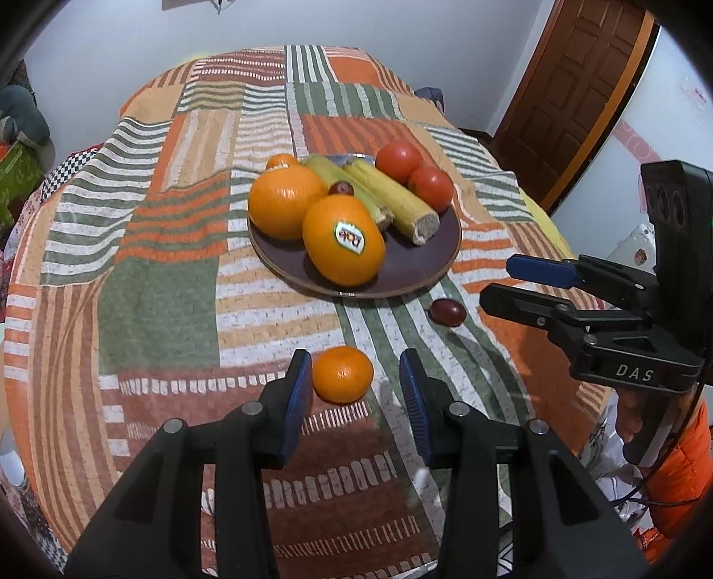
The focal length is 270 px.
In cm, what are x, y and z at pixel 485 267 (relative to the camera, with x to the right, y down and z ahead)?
(12.4, -1.9, 24.4)

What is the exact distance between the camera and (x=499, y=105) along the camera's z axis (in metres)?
1.641

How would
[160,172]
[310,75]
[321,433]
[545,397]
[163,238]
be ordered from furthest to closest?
[310,75] → [160,172] → [163,238] → [545,397] → [321,433]

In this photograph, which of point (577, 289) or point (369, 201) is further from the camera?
point (577, 289)

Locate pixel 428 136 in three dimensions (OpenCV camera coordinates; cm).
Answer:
(11.6, -24.6, 38.8)

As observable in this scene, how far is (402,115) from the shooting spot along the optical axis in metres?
0.457

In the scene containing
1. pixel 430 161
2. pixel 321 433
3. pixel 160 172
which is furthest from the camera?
pixel 430 161

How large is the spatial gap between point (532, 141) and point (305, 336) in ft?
7.208

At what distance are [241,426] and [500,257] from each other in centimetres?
28.4

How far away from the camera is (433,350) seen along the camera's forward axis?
0.596 feet

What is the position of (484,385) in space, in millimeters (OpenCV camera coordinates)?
(82, 64, 157)

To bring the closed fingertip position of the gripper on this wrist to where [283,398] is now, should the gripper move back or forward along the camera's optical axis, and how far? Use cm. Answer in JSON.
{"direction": "back", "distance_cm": 4.6}

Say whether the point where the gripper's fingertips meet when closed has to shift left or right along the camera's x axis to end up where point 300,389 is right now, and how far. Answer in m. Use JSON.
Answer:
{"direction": "left", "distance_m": 0.020}

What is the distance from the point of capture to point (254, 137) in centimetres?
31.1

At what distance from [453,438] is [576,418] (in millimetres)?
189

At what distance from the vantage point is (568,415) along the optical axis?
0.503 feet

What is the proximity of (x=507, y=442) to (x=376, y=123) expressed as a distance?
0.451 m

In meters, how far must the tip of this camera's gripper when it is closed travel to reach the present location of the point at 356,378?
0.017

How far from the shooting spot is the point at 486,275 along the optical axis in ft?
0.776

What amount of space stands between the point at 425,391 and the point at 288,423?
0.155 ft

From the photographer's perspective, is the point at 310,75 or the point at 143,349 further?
the point at 310,75

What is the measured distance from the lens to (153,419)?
4.61 inches

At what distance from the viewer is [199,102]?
32.1 cm

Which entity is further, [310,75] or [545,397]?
[310,75]

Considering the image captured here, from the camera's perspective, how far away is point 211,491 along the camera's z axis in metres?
0.105

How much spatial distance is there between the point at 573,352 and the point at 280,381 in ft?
0.394

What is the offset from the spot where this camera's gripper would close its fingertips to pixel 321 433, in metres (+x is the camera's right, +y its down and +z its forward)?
(-0.020, 0.046, 0.006)
